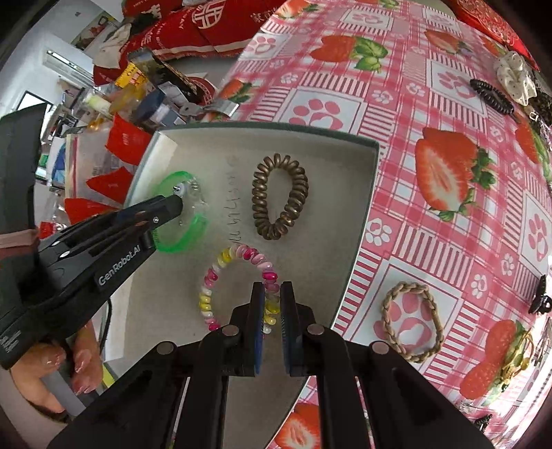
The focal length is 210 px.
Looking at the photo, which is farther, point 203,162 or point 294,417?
point 203,162

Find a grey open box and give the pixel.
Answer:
(366, 193)

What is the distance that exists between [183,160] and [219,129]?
61mm

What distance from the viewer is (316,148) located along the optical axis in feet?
0.440

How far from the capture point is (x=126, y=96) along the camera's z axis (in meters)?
0.377

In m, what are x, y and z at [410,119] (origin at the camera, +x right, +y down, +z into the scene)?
(0.118, -0.098, 0.130)

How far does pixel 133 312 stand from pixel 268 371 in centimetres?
16.6

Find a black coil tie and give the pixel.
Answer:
(490, 95)

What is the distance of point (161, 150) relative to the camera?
0.193 m

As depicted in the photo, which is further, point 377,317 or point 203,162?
point 203,162

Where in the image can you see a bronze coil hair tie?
(279, 197)

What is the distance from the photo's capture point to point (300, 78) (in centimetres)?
17.3

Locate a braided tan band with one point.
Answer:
(412, 321)

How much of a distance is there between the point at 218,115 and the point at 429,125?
0.690 ft

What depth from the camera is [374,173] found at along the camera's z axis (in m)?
0.103

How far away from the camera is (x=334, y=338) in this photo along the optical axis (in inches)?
2.73

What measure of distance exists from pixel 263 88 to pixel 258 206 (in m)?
0.143

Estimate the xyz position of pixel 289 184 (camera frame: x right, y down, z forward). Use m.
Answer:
(0.014, -0.036, 0.148)

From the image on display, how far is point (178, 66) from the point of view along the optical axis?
109.7 cm

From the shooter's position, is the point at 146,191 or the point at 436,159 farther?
the point at 146,191

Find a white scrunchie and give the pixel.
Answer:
(514, 76)

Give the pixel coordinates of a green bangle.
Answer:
(179, 242)

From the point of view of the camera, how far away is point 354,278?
133 mm
